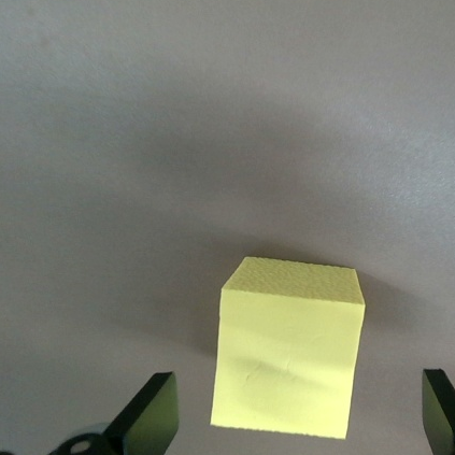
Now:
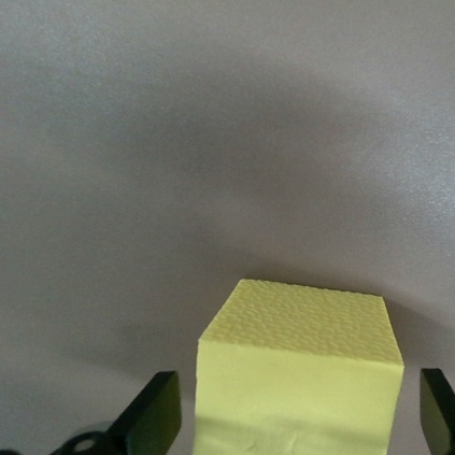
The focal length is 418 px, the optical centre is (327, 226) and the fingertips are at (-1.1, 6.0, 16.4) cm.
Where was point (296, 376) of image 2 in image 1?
[289, 313]
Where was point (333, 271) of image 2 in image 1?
[317, 250]
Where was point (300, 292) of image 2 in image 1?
[292, 265]
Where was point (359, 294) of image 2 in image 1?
[337, 267]
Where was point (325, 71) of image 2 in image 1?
[308, 98]
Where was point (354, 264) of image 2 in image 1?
[333, 244]
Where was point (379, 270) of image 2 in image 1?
[352, 249]
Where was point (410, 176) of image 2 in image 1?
[374, 176]
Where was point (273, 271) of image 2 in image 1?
[270, 251]
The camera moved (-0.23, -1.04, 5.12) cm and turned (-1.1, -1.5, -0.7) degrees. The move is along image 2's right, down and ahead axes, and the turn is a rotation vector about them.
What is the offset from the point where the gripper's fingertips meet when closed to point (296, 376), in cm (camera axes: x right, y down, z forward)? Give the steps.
Same point in image 1: (289, 313)
Lens distortion: small
Corrected for the turn = (289, 313) rotated by (1.1, 1.5, 0.7) degrees = (299, 304)
Parallax in y = 304 - 376 = -72 px
Pixels from centre = 304 - 226 = 78 px
Depth = (focal length * move down - pixels from centre * move ahead) / parallax = (418 * (-1.04) - 78 * 5.12) / (-72) = (-434.72 - 399.36) / (-72) = -834.08 / (-72) = 11.6 cm
Right of the camera = (x - centre x) * depth / focal length = (296 - 327) * 11.6 / 418 = -0.9 cm
Down from the camera = (y - centre y) * depth / focal length = (376 - 226) * 11.6 / 418 = 4.2 cm
Offset = (right, down, depth) - fingertips = (-0.9, 4.2, 11.6) - (-1.1, 6.0, 16.4) = (0.2, -1.8, -4.8) cm
Would closing now pinch that exact spot? no
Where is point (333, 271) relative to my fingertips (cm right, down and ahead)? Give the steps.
Same point in image 1: (317, 250)
Lens distortion: small
Corrected for the turn = (317, 250) rotated by (1.1, 1.5, 0.7) degrees = (328, 242)
Parallax in y = 242 - 271 = -29 px
Pixels from centre = 242 - 226 = 16 px
Depth = (focal length * move down - pixels from centre * move ahead) / parallax = (418 * (-1.04) - 16 * 5.12) / (-29) = (-434.72 - 81.92) / (-29) = -516.64 / (-29) = 17.8 cm
Right of the camera = (x - centre x) * depth / focal length = (333 - 327) * 17.8 / 418 = 0.3 cm
Down from the camera = (y - centre y) * depth / focal length = (271 - 226) * 17.8 / 418 = 1.9 cm
Offset = (right, down, depth) - fingertips = (0.3, 1.9, 17.8) - (-1.1, 6.0, 16.4) = (1.4, -4.1, 1.4) cm
Would closing now pinch that exact spot? no
